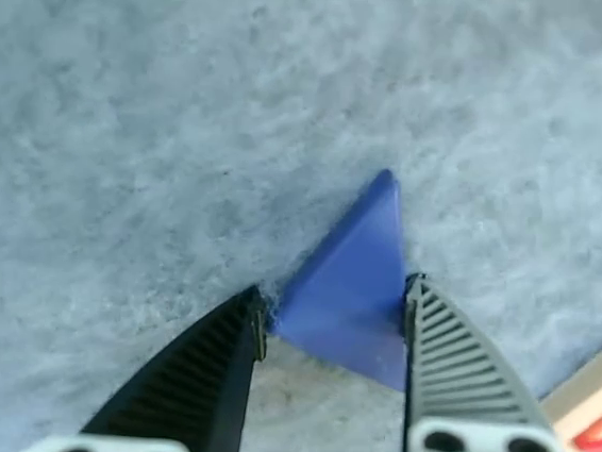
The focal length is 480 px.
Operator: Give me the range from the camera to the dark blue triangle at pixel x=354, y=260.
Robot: 10.9 cm
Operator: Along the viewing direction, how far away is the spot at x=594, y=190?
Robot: 10.7 cm
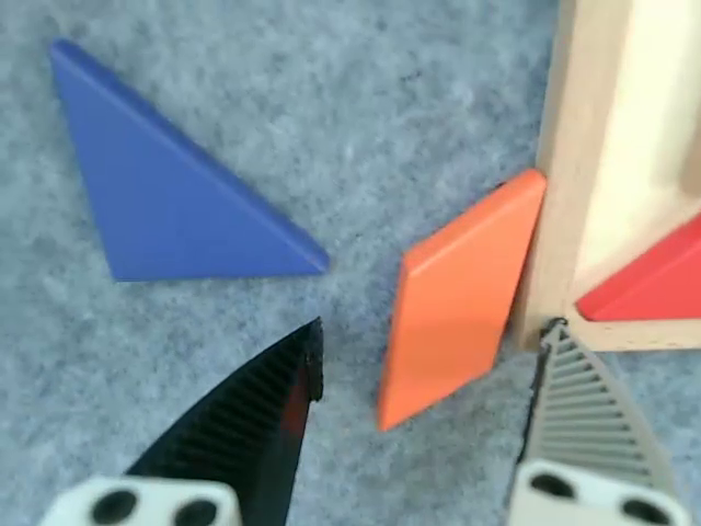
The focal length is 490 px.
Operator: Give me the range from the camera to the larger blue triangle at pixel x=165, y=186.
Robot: 9.5 cm
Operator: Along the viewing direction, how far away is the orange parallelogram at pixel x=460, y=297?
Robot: 11.1 cm
